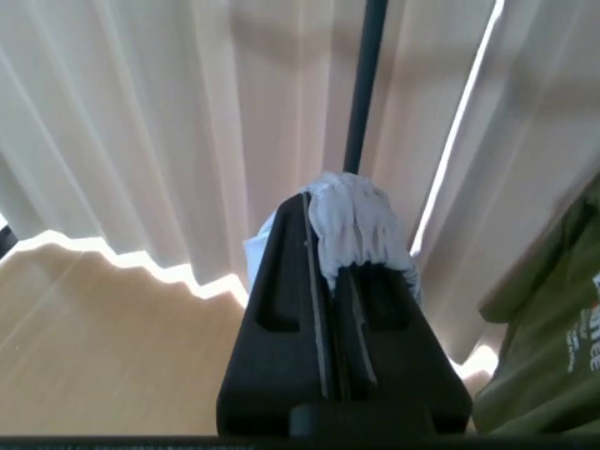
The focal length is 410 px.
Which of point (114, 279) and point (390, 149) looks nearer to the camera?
point (390, 149)

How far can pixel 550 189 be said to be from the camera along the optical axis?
63.9 cm

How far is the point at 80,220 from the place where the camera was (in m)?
1.240

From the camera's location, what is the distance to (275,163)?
0.773m

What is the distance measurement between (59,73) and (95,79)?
9.2 centimetres

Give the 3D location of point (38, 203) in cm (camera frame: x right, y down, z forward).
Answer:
(-82.4, -6.9, 124.6)

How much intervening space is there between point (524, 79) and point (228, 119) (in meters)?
0.464

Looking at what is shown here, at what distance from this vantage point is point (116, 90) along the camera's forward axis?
765mm

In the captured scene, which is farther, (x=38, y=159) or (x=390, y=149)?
(x=38, y=159)

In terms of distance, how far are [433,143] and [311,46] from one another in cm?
23.3

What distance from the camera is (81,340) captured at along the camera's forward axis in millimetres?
1258

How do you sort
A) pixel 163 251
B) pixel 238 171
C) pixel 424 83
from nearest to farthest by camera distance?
pixel 424 83, pixel 238 171, pixel 163 251

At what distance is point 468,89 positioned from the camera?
21.97 inches

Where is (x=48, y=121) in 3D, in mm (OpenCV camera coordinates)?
(-583, -239, 916)

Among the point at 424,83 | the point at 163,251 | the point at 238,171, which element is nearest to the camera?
the point at 424,83

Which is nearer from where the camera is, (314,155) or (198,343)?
(314,155)

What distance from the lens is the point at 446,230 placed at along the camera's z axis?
755 millimetres

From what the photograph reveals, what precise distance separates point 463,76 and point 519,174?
0.195 metres

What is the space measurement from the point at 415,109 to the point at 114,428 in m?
1.108

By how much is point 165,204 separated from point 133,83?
0.348 metres

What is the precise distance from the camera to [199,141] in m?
0.794

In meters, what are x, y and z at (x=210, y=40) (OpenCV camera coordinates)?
(-0.139, -0.287, 0.624)

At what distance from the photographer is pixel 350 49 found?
0.572m
